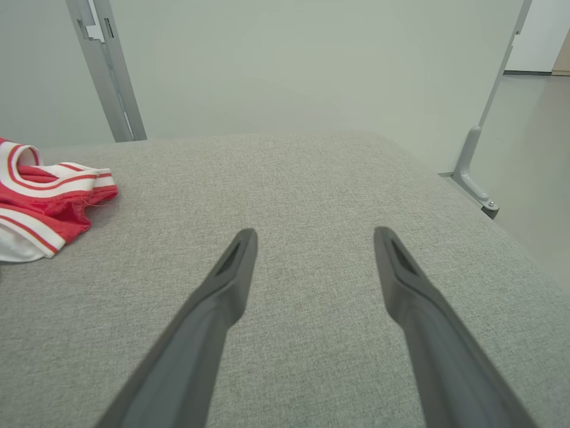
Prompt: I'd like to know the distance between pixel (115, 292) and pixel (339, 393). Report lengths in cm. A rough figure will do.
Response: Around 17 cm.

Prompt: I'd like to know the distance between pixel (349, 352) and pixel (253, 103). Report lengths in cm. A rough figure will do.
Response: Around 67 cm.

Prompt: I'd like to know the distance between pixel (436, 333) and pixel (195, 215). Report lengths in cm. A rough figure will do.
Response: Around 25 cm.

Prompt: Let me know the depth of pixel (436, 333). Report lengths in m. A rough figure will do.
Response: The camera is 0.06 m from pixel (436, 333).

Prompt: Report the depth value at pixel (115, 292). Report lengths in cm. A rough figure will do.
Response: Estimated at 21 cm.

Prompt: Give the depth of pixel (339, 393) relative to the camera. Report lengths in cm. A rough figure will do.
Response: Estimated at 17 cm.

